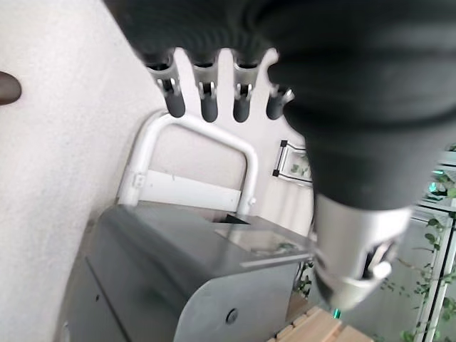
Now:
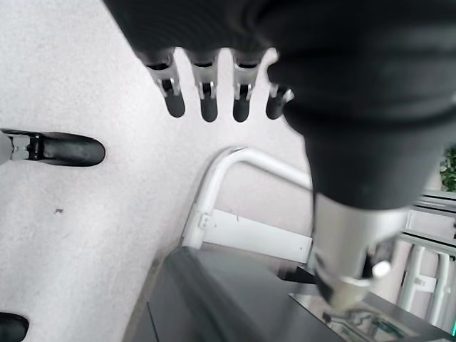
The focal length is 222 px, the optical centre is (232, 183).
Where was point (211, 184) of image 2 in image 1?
[143, 146]
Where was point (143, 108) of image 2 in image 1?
[58, 62]
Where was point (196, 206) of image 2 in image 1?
[129, 167]
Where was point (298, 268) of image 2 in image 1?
[228, 215]
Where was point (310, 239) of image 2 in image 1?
[239, 192]
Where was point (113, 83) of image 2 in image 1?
[18, 31]
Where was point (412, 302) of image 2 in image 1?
hidden
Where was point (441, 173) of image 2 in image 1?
hidden
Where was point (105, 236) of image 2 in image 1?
[30, 201]
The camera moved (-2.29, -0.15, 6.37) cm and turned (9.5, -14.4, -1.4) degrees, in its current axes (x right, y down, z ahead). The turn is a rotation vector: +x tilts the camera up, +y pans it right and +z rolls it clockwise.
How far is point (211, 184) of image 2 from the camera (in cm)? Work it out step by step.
In image 1: (143, 146)
Lens distortion: small
With the camera's turn undone = (143, 146) rotated by (-9.5, 14.4, 1.4) degrees = (204, 183)
Disparity in x = 204 - 211 = -7 px, too small to triangulate
Estimated depth ≈ 53.2 cm
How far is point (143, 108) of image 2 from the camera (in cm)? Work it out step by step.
In image 1: (58, 62)
Lens distortion: small
With the camera's turn undone = (58, 62) rotated by (-9.5, 14.4, 1.4) degrees = (144, 116)
Disparity in y = 116 - 108 = 8 px, too small to triangulate
Estimated depth ≈ 49.1 cm
